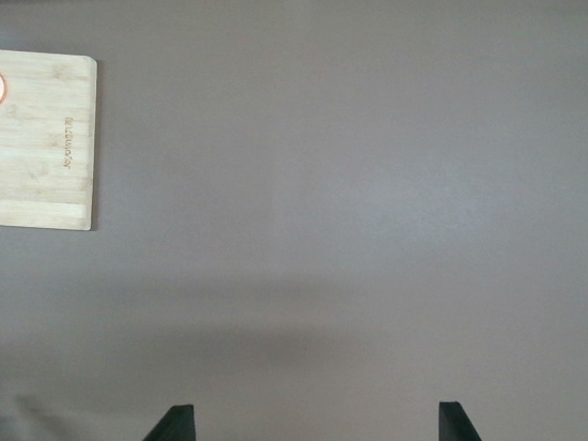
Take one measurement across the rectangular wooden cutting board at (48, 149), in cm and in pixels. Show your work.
Real span ≈ 24.0 cm
Opposite edges: (48, 54), (48, 227)
Apparent span = 227 - 54 = 173 px
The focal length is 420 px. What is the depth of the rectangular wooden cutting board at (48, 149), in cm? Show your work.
Distance from the camera = focal length × real span / apparent span = 420 × 24.0 / 173 = 58.3 cm
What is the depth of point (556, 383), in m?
0.594
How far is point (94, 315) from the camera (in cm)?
59.7
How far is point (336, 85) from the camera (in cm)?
57.9
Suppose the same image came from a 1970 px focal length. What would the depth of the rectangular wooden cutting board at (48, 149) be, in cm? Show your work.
Distance from the camera = focal length × real span / apparent span = 1970 × 24.0 / 173 = 273.3 cm
